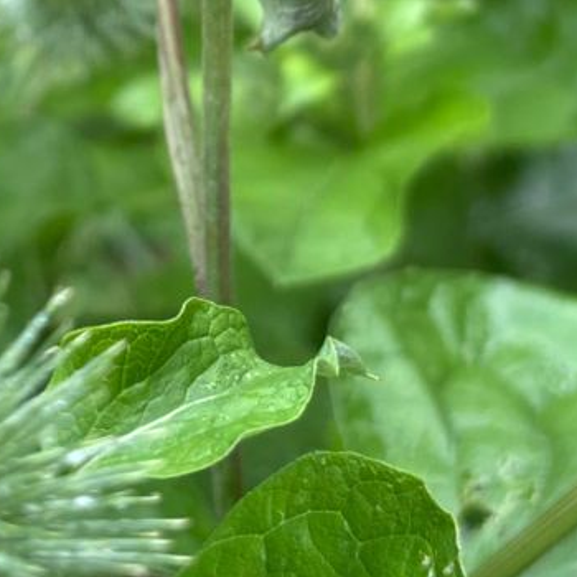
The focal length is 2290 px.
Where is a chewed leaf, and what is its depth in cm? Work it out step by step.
Pixel: (188, 388)
Opposite edges: (56, 378), (363, 371)
Size in the image = √((363 − 56)² + (378 − 371)²) = 307 px
Physical size ≈ 2.4 cm
Depth = focal length × physical size / size in the image = 2290 × 2.4 / 307 = 17.9 cm
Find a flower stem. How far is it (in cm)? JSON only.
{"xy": [220, 14], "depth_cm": 18.6}
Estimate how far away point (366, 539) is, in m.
0.18
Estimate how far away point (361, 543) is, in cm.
17.7
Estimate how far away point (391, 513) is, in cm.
17.6
